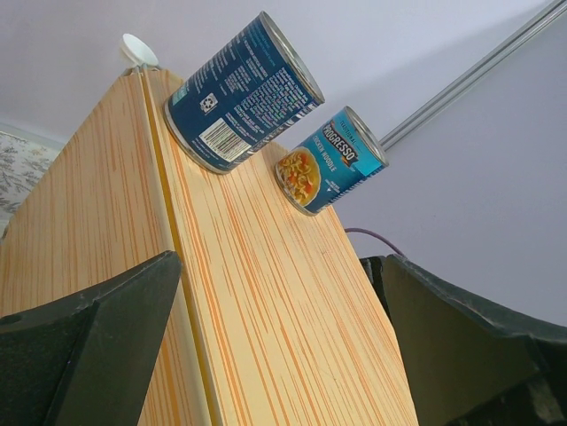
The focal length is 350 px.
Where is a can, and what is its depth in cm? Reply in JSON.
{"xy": [254, 89], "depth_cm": 25.8}
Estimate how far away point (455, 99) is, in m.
0.92
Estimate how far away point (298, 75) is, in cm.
25.1
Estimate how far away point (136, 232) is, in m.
0.24
